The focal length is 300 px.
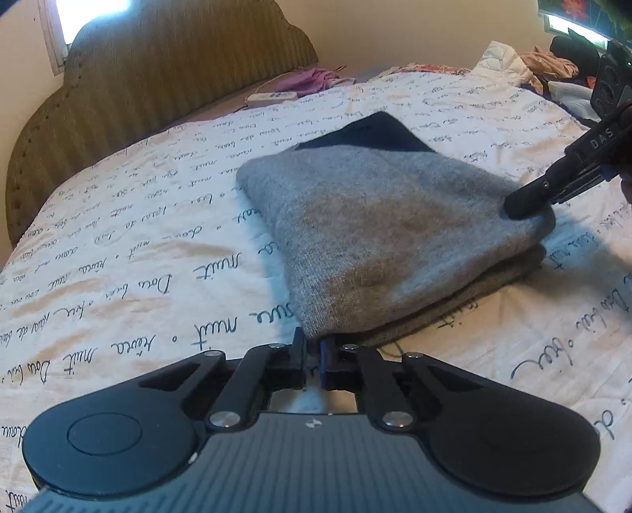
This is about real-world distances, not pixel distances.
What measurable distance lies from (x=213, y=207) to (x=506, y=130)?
0.495m

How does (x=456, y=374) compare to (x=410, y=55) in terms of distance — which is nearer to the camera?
(x=456, y=374)

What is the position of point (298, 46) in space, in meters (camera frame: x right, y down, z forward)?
(-0.081, -1.451, 1.551)

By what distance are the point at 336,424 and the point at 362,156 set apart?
241 millimetres

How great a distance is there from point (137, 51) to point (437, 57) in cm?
172.7

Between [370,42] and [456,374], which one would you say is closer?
[456,374]

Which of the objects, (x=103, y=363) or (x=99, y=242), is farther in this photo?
(x=99, y=242)

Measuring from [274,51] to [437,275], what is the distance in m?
1.756

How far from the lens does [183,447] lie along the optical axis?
0.157 ft

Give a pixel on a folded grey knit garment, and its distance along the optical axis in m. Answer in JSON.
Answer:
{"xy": [375, 229], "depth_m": 0.183}

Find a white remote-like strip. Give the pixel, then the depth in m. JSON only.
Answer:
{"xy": [273, 98], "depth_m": 0.841}

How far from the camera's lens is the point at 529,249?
0.177m

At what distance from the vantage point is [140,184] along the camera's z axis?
16.41 inches

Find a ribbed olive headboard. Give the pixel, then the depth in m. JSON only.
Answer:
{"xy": [158, 79], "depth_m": 0.828}

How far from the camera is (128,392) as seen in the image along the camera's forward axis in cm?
6.1

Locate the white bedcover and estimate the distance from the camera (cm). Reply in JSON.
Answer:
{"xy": [138, 237], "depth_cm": 29.2}

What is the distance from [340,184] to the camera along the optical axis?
215 mm

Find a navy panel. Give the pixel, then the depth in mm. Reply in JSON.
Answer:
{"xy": [371, 134], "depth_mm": 318}

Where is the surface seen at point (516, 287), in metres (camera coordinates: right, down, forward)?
(0.154, 0.017, 0.182)

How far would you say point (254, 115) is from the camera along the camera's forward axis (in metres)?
0.575

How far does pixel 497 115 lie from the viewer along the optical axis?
46.4 centimetres

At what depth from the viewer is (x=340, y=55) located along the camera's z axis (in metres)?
1.719
